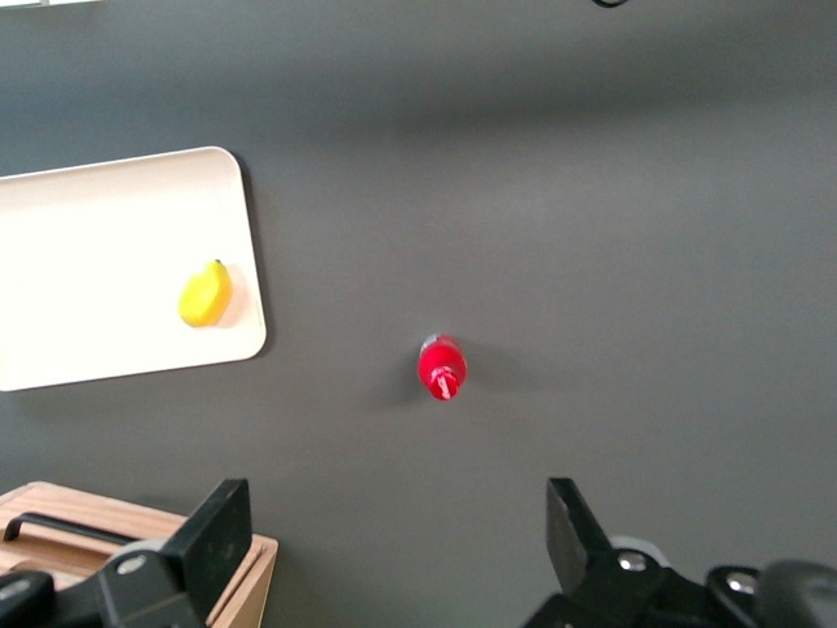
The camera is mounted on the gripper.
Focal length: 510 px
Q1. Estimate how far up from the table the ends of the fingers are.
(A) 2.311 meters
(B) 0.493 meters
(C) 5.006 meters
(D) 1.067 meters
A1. (B)

